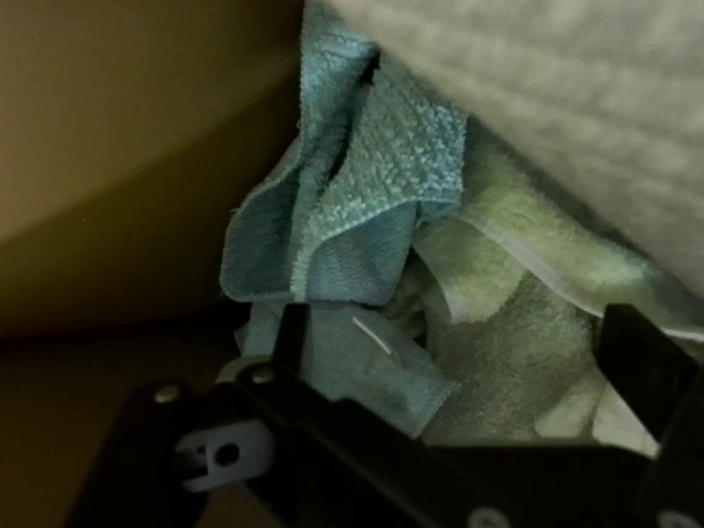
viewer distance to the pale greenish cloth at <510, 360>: 231 mm.
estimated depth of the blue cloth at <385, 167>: 181 mm.
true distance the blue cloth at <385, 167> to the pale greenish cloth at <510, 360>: 106 mm.
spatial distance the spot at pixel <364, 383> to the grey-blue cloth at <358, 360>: 10 mm.
